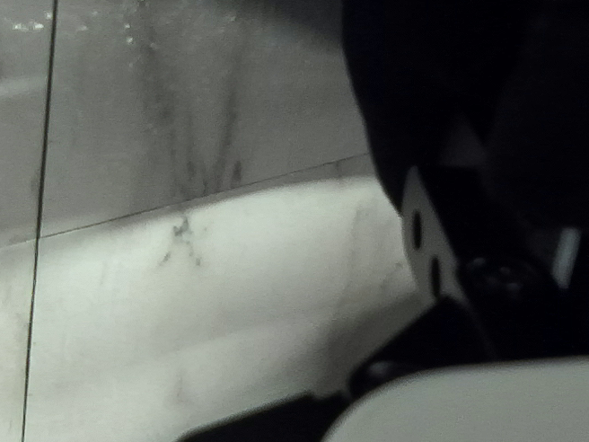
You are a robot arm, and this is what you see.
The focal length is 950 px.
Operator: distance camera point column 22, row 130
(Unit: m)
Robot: 0.196 m
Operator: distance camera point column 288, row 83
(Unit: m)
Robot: 0.234 m
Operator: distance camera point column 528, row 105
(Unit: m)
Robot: 0.134 m
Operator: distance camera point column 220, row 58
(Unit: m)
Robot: 0.214 m
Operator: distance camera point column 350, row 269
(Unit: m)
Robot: 0.320 m
